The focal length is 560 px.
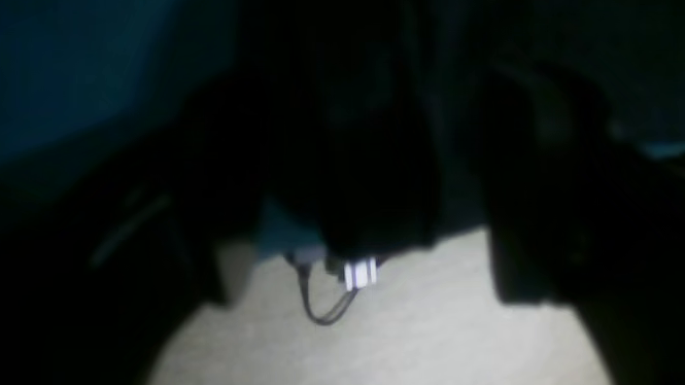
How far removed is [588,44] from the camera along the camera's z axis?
5.34 inches

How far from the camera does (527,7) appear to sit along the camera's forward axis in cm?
12.4

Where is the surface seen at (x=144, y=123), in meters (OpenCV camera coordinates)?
(-0.038, -0.014, 0.111)

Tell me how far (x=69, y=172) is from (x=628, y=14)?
13.7 centimetres

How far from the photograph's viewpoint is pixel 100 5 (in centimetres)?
10.1

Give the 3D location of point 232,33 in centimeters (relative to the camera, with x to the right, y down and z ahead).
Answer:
(-2.0, -3.0, 10.6)

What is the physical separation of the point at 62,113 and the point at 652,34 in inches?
5.64

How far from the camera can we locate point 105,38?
10.3 centimetres

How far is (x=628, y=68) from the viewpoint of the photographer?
0.468 ft

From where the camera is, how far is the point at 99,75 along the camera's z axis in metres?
0.105

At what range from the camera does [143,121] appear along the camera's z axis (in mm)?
111

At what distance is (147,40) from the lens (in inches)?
4.17

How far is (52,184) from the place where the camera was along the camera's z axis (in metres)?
0.110

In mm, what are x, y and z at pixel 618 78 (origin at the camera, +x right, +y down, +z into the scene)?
(74, -30, 142)
